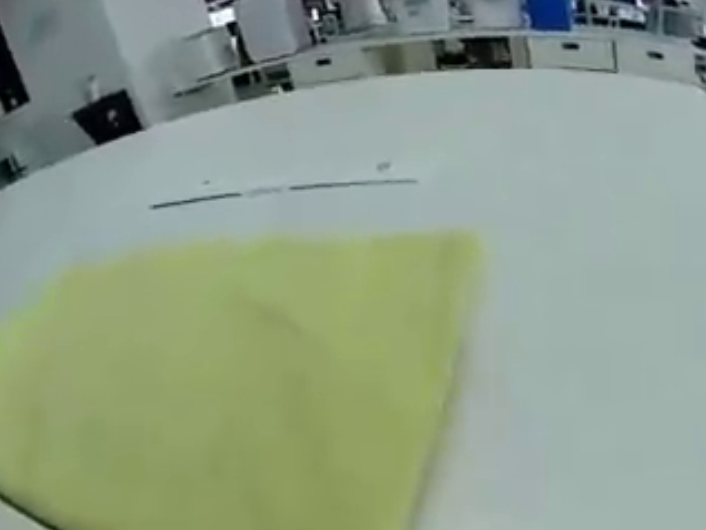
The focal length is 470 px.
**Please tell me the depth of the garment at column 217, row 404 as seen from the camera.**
18.9 cm

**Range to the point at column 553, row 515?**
12.2 cm

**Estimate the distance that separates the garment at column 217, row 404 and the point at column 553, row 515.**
14.2 cm

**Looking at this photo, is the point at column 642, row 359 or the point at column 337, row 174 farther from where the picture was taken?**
the point at column 337, row 174

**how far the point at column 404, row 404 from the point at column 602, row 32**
247.0 cm

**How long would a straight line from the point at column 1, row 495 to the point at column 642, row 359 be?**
30.6 cm

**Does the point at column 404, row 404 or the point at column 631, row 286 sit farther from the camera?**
the point at column 631, row 286

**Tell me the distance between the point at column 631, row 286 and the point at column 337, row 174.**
27.7 cm

